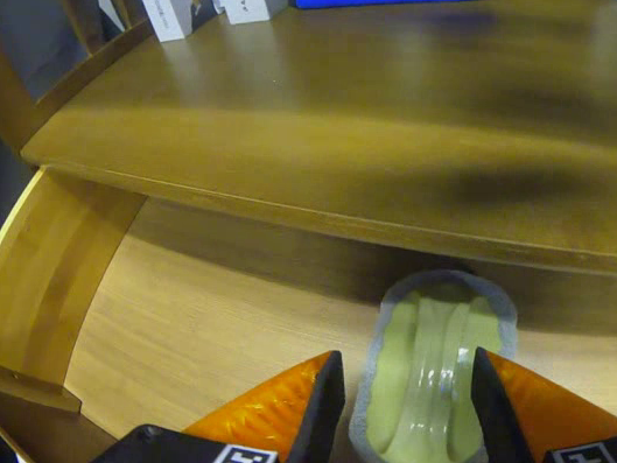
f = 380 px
Pixel (296, 260) has a depth from the camera of twenty-four centimetres.
Comparing pixel (175, 392) with pixel (567, 416), the nearer to the camera is pixel (567, 416).
Between pixel (358, 131) and pixel (225, 78), the one closer to the camera is pixel (358, 131).
Going straight from pixel (296, 260) to pixel (567, 416) covers nineteen centimetres.
